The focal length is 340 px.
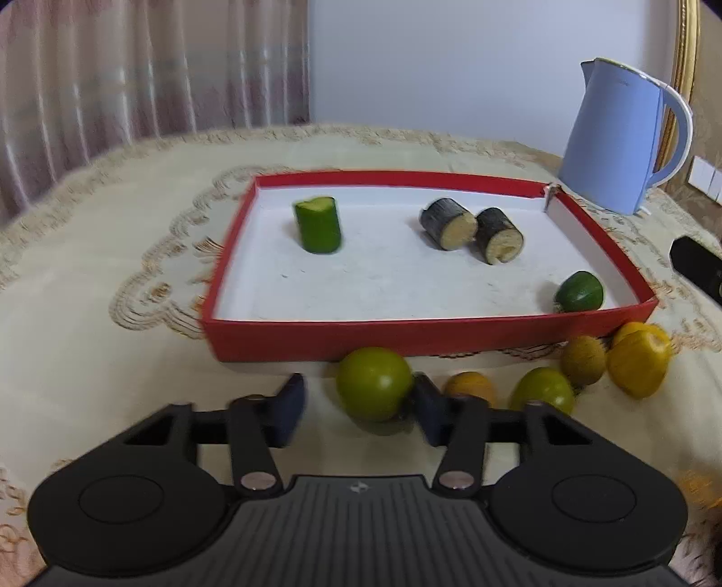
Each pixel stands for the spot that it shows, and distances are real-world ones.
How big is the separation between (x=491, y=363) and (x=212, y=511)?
0.563 feet

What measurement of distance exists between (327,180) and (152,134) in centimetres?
80.0

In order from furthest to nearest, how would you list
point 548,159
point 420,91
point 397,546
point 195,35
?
point 420,91, point 195,35, point 548,159, point 397,546

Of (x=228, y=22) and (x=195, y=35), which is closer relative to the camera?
(x=195, y=35)

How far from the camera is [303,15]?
0.91 m

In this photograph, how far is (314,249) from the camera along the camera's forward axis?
0.813 feet

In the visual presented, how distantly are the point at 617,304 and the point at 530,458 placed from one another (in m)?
0.25

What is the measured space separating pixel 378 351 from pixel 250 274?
0.13m

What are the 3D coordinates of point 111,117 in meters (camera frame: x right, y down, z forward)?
(-0.618, -0.456, 0.581)

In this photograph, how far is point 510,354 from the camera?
189 millimetres

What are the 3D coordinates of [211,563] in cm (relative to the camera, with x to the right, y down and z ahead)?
(-2.3, 4.2, 3.7)

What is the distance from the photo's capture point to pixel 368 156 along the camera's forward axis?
1.409 feet

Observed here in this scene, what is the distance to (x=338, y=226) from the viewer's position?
24.7 cm

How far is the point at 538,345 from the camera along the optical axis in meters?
0.19

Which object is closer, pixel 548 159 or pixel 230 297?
pixel 230 297

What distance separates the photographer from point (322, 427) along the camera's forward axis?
0.15m

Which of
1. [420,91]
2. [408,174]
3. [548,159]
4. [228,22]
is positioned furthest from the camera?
[420,91]

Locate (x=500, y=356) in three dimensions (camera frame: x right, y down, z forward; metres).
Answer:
(0.085, 0.034, 0.188)

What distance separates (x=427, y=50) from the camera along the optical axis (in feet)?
2.94

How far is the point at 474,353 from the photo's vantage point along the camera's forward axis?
189 mm

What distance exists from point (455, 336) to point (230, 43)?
1.11 meters

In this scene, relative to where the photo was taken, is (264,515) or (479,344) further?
(479,344)

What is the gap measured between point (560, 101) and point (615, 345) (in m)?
1.06
